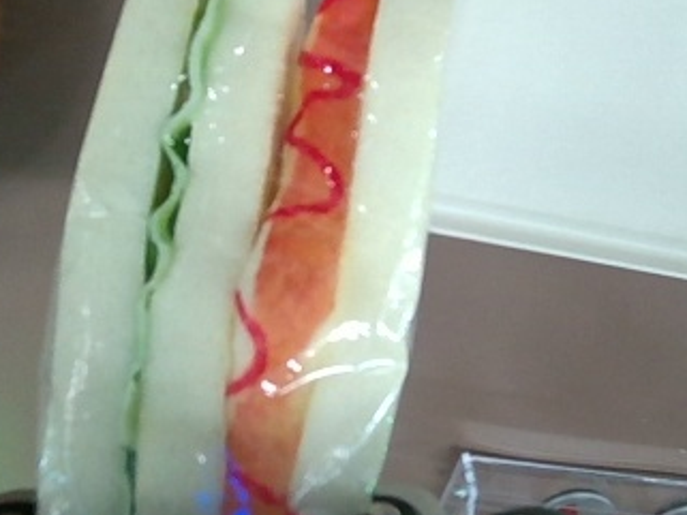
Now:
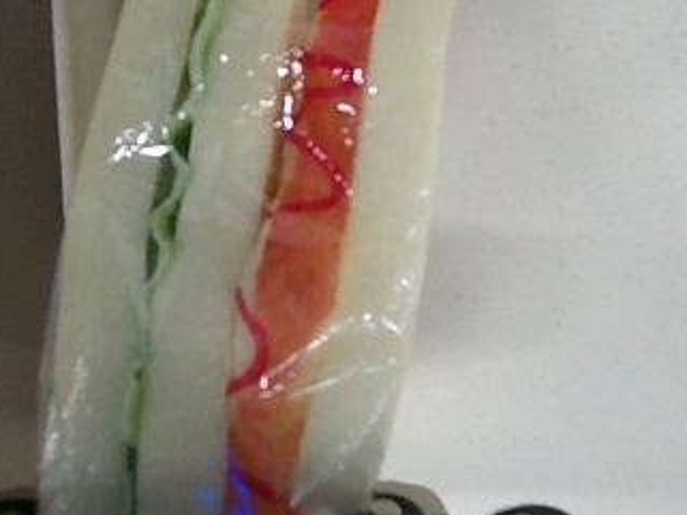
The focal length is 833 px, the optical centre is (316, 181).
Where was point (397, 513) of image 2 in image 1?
on the gripper
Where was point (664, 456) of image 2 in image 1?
out of view
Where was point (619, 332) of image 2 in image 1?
out of view
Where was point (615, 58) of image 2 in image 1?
out of view
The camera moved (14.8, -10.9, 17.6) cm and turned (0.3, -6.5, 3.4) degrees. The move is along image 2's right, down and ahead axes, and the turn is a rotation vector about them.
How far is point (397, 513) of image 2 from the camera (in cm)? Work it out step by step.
In image 1: it moves with the camera, so can't triangulate
Estimated depth ≈ 11.8 cm
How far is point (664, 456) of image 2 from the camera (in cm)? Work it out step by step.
In image 1: out of view, so can't triangulate
Estimated depth ≈ 20.9 cm
